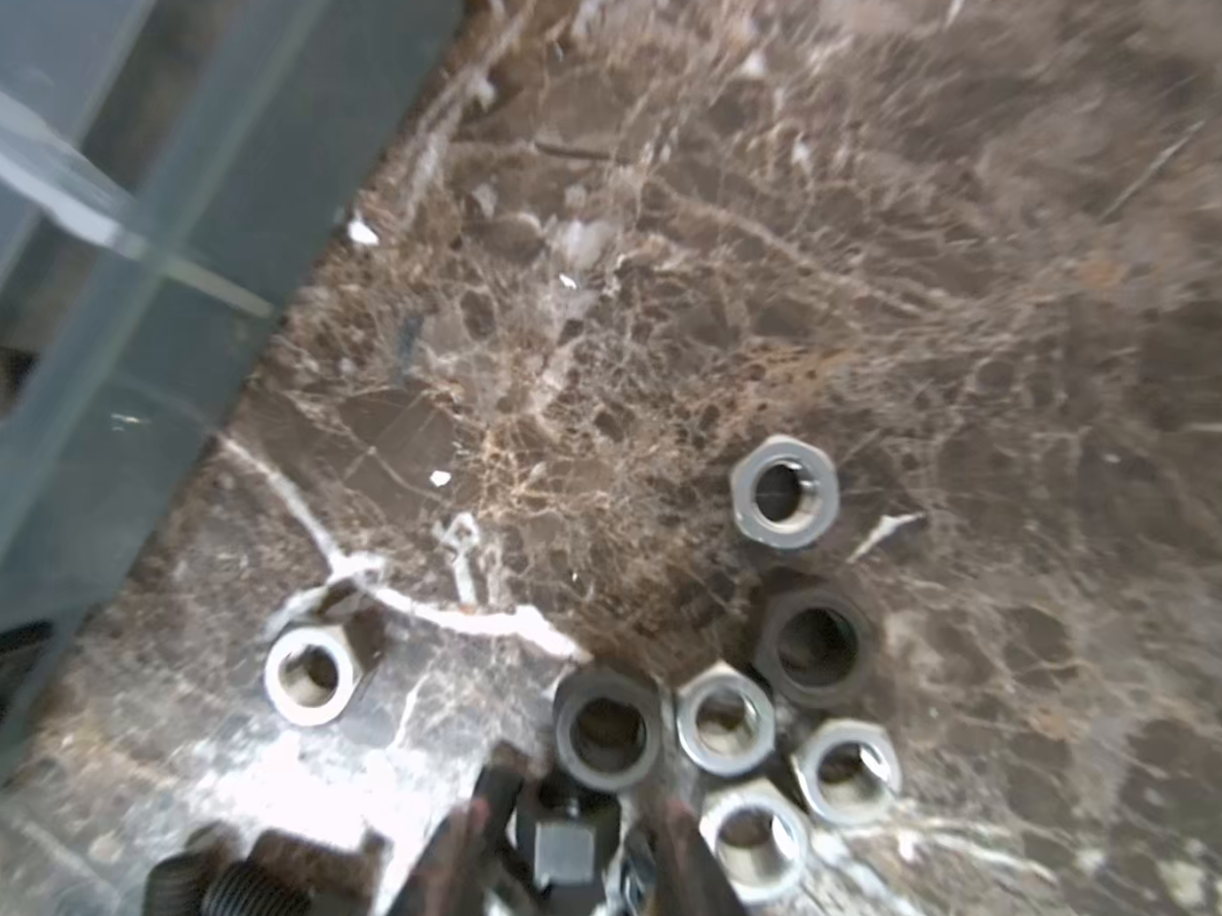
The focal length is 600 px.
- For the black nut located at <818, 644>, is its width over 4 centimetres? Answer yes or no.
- No
